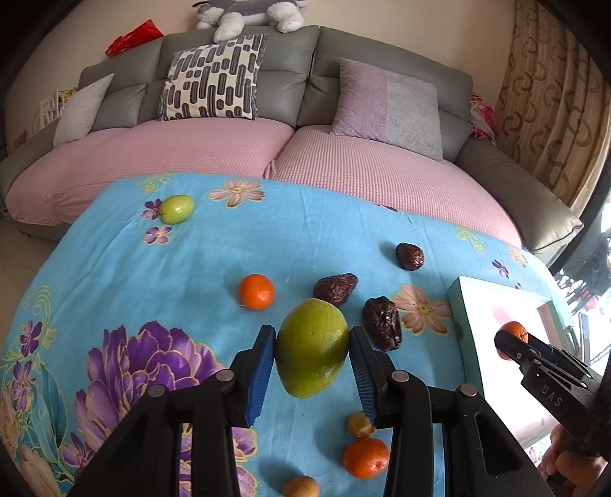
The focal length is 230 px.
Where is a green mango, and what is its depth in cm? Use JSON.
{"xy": [312, 347], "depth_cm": 10.4}
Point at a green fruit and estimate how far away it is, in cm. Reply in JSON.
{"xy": [176, 208], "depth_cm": 26.6}
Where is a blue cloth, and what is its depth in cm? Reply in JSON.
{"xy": [190, 267], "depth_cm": 23.8}
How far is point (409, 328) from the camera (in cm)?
23.3
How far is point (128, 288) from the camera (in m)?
0.199
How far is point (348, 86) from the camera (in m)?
0.618
